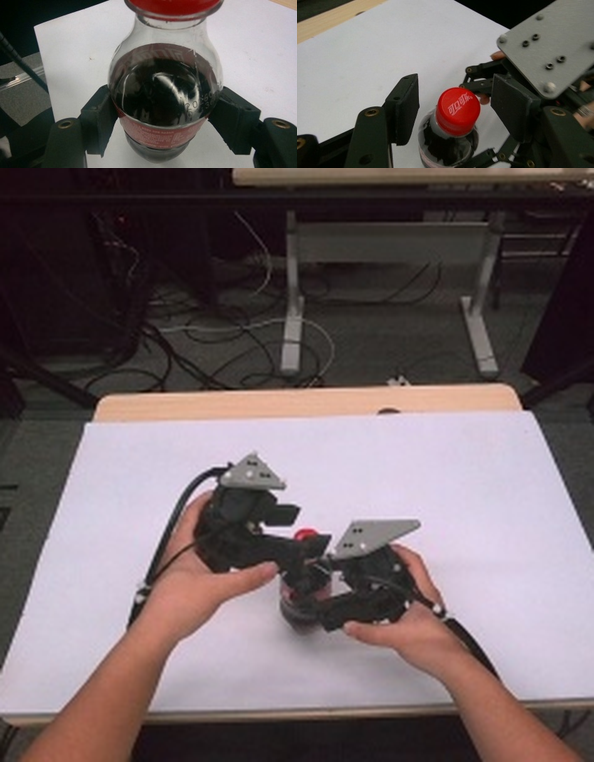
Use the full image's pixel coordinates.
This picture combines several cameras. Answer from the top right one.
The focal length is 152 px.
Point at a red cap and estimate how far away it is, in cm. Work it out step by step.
Position in the image: (458, 109)
Opposite edges: (446, 134), (467, 90)
Apparent size = sqrt((467 - 446)^2 + (134 - 90)^2) = 49 px
Real size ≈ 3.8 cm
Distance = focal length * real size / apparent size = 152 * 3.8 / 49 = 11.8 cm
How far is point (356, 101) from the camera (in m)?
0.28
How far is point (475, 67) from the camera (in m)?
0.18
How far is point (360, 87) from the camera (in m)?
0.30
